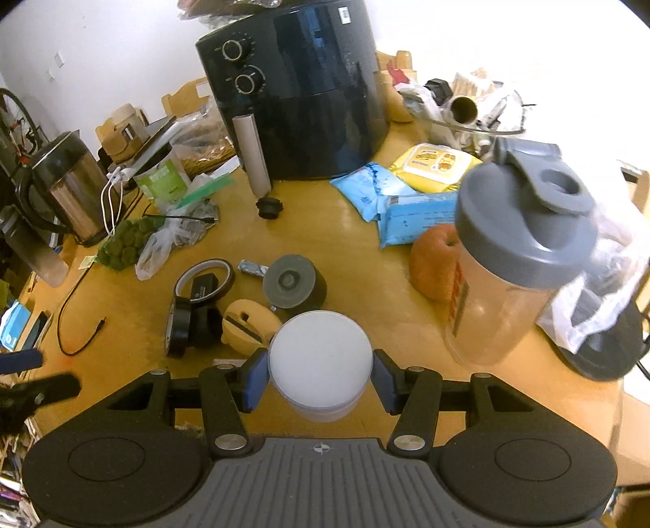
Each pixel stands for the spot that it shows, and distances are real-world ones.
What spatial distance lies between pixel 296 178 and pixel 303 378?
0.417m

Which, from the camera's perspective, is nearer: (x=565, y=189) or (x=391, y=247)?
(x=565, y=189)

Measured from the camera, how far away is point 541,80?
346 mm

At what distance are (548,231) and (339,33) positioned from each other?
0.366 meters

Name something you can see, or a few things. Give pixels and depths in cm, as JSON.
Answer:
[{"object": "black knob", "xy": [268, 208], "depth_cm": 41.6}, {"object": "shaker bottle", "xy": [508, 260], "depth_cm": 12.5}, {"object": "grey tube", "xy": [254, 154], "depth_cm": 38.3}, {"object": "black air fryer", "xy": [297, 89], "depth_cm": 34.6}, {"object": "wooden table", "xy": [366, 252], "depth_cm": 36.4}, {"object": "white-lidded jar", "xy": [321, 358], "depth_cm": 12.4}]

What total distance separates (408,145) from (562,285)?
0.446 metres

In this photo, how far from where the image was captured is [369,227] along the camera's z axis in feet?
1.272

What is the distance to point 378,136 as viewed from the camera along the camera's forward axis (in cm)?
45.9

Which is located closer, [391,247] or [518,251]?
[518,251]

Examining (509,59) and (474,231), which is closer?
(474,231)

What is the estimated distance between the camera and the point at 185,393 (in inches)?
3.33

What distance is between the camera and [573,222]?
0.325 feet

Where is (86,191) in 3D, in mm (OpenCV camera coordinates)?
(-517, -199, 499)

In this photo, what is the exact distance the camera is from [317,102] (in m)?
0.363

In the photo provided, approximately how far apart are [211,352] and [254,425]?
0.340 ft

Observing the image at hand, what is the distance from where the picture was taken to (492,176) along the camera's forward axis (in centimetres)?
13.9

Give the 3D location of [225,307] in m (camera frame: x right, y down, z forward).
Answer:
(-0.119, 0.031, 0.360)

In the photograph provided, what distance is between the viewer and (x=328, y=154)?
43.0 cm
